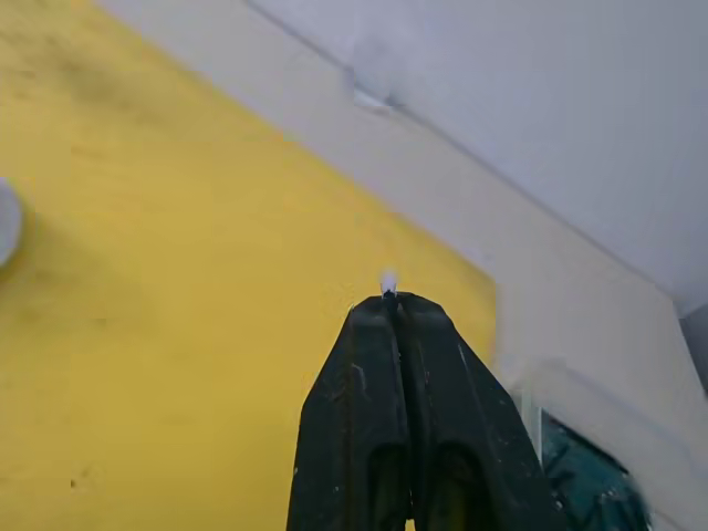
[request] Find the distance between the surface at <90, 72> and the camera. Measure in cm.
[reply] About 32.4 centimeters
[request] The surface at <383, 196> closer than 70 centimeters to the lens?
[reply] Yes
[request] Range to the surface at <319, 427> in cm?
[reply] About 6.3 centimeters
